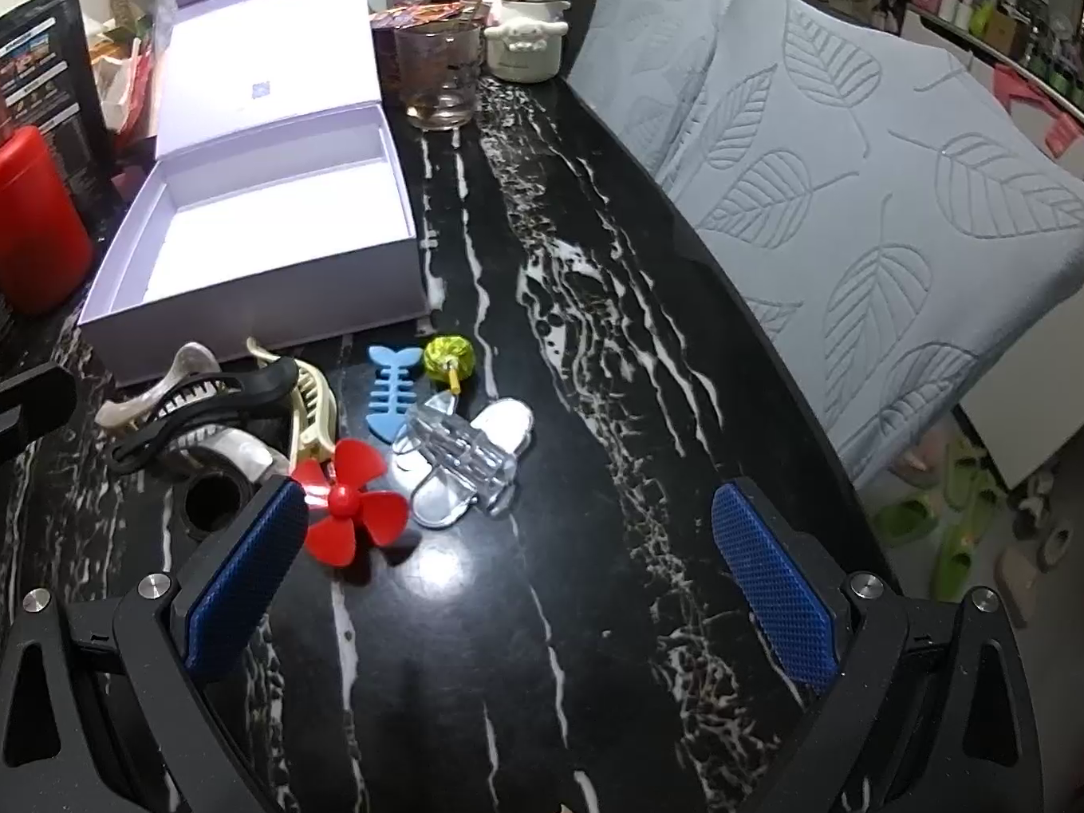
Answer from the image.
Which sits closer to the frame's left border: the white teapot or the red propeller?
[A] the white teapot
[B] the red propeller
B

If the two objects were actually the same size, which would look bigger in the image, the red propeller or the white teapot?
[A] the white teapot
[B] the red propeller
B

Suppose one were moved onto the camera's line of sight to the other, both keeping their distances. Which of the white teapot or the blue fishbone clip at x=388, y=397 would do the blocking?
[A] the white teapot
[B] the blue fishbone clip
B

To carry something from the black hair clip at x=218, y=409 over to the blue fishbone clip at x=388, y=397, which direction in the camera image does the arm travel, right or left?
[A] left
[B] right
B

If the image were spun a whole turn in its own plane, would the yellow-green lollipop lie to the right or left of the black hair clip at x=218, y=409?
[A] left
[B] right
B

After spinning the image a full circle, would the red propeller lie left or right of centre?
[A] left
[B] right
A

